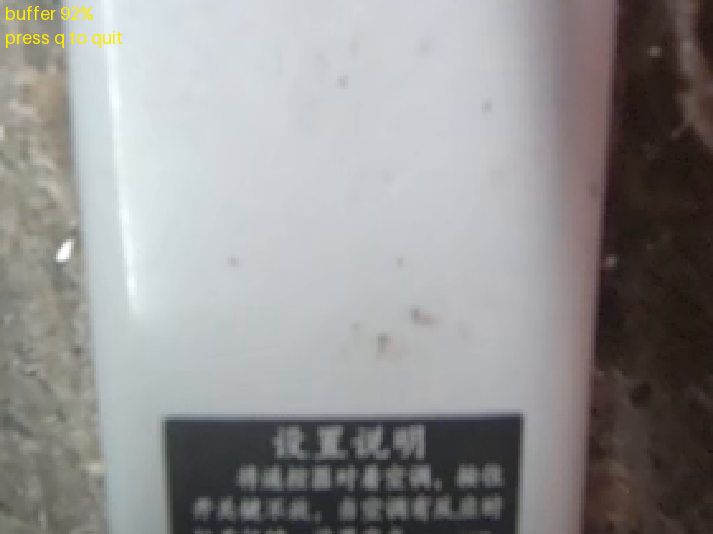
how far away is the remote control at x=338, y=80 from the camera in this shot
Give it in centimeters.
6cm
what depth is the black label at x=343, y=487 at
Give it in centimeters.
7cm
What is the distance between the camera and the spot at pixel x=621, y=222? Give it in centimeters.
9cm
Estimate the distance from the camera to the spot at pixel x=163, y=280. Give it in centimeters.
7cm
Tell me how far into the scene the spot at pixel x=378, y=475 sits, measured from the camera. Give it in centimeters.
7cm
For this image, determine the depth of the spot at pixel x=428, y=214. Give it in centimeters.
7cm
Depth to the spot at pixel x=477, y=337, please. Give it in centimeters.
7cm
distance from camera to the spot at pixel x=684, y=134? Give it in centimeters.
9cm
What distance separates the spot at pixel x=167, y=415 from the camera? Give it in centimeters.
7cm
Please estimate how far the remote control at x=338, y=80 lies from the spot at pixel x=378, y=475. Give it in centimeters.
4cm
